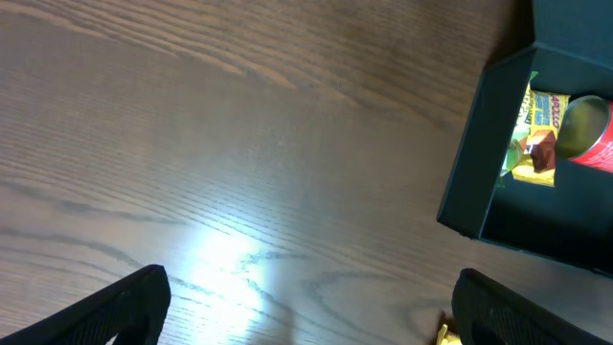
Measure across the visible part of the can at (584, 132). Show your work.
Physical span ≈ 7.1 cm
Endpoints: (584, 96), (584, 165)
Span in the image = 165 - 96 = 69 px
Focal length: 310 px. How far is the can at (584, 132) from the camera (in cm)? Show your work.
Distance from the camera = focal length × physical span / span in the image = 310 × 7.1 / 69 = 31.9 cm
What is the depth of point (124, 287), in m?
0.076
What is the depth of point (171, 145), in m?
0.354
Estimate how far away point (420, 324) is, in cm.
36.7
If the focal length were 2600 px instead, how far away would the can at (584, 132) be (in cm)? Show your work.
Distance from the camera = focal length × physical span / span in the image = 2600 × 7.1 / 69 = 267.5 cm
